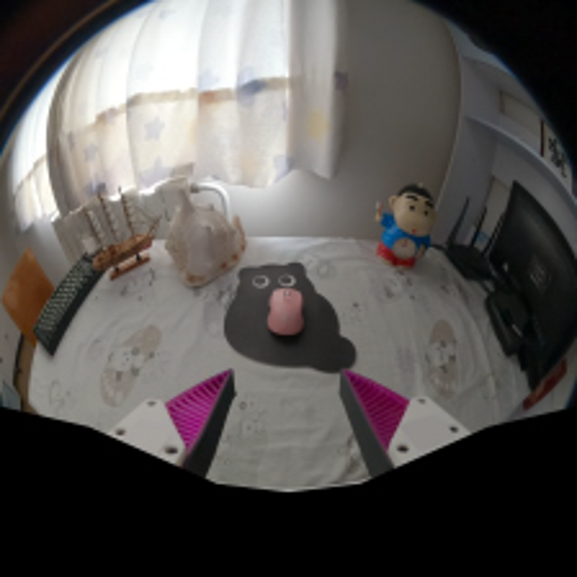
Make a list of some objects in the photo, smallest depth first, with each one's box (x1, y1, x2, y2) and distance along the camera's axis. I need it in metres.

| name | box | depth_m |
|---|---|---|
| pink computer mouse | [268, 288, 304, 335] | 0.397 |
| black bear mouse pad | [224, 263, 355, 374] | 0.400 |
| white decorative jug | [165, 191, 247, 286] | 0.422 |
| wooden model sailing ship | [82, 191, 160, 281] | 0.445 |
| cartoon boy figurine | [376, 185, 435, 268] | 0.496 |

